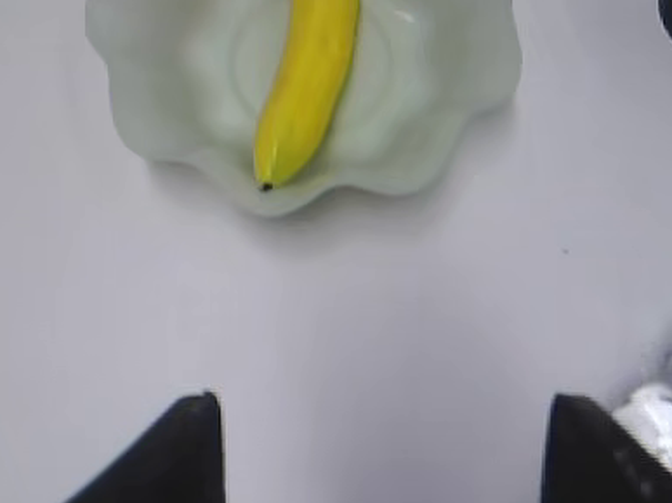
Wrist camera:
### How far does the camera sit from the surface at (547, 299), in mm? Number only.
435

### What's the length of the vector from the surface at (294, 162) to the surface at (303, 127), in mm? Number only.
18

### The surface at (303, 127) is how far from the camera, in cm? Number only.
42.2

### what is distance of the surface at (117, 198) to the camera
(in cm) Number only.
44.9

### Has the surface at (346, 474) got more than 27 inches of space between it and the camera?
No.

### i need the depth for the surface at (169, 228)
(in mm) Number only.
445

